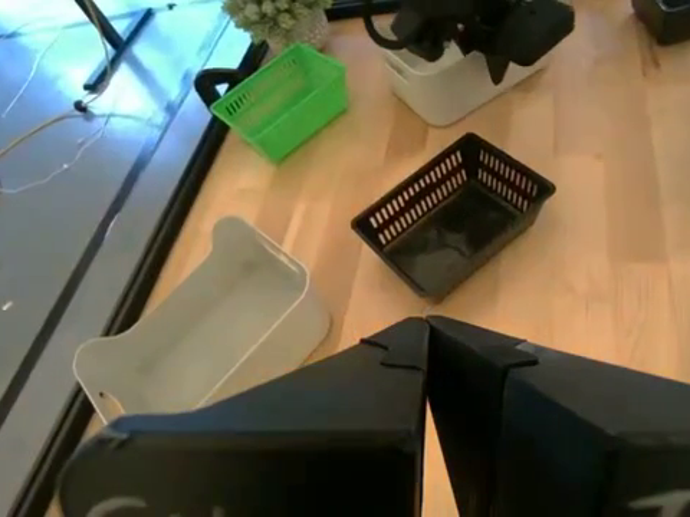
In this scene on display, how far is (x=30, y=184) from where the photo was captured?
2.106 m

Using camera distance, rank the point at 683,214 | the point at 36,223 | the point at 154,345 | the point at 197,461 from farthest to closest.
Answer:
the point at 36,223 > the point at 154,345 > the point at 683,214 > the point at 197,461

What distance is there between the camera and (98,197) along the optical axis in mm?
1940

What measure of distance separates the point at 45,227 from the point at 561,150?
2.023 meters

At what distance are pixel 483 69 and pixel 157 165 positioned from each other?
1699 millimetres

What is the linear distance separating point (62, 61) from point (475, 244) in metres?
2.930

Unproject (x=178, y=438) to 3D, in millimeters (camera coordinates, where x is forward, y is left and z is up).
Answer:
(36, 13, -14)

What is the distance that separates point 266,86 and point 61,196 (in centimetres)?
175.4

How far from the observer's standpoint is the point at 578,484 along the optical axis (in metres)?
0.038

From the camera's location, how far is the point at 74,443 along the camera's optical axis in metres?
0.480

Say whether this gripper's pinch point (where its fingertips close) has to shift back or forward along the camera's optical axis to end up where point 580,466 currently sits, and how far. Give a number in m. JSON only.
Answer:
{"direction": "back", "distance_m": 0.070}

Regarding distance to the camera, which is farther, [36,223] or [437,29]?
[36,223]

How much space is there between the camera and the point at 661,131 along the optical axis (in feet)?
1.476

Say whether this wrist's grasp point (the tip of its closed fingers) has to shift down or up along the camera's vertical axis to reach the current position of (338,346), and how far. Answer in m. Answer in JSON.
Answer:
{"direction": "down", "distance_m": 0.062}

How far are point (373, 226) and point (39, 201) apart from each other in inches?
80.66

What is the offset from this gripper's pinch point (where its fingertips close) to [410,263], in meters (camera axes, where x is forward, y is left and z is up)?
(0.349, -0.047, 0.015)

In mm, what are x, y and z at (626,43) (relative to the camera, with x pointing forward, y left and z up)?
(530, -335, 256)

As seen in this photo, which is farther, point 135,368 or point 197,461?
point 135,368

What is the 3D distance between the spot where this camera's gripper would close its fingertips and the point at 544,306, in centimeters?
32.6

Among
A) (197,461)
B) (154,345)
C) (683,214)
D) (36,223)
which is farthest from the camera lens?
(36,223)

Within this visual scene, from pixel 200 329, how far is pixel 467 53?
15.57 inches

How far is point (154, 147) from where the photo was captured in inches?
78.70

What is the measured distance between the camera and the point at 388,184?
1.713 feet

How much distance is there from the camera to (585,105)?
497 mm

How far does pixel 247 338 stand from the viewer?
459mm

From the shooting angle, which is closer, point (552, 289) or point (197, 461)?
point (197, 461)

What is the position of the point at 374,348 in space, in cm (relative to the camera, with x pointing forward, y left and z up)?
(7.9, -0.5, -1.5)
